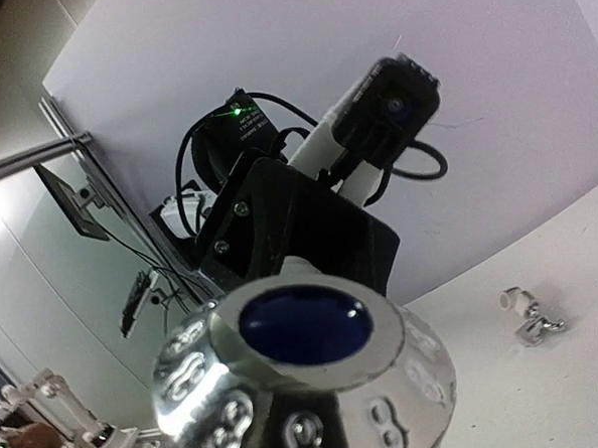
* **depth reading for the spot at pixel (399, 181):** 64 centimeters
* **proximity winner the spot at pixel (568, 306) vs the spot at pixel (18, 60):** the spot at pixel (568, 306)
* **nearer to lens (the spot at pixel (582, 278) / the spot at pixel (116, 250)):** the spot at pixel (582, 278)
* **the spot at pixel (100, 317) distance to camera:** 146 centimeters
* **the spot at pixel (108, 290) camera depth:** 137 centimeters
